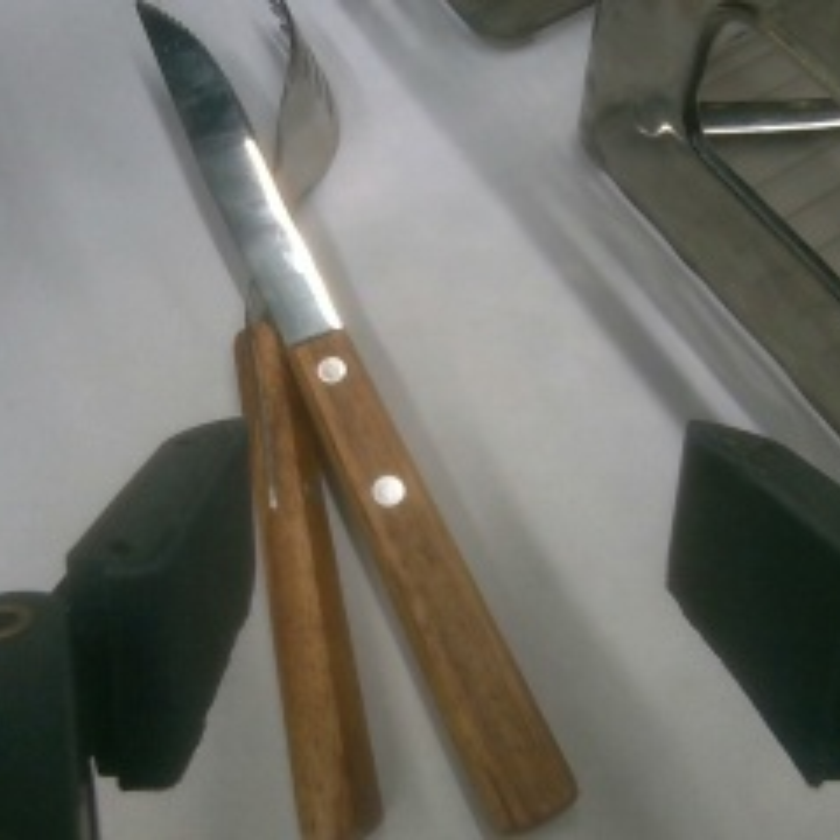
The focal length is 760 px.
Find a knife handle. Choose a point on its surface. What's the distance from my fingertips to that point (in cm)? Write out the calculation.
Where the fingertips would meet: at (454, 464), depth ≈ 11.2 cm
Knife handle: at (512, 757), depth ≈ 12.6 cm
Ahead = object depth - fingertip depth = 12.6 - 11.2 = 1.4 cm
Right of the fingertips ≈ 1.1 cm
Down from the fingertips ≈ 4.9 cm
Total distance = √(ahead² + right² + down²) = √(1.4² + 1.1² + 4.9²) = 5.2 cm
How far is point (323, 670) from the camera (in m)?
0.129
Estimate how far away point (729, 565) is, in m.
0.086
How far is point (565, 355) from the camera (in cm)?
16.5
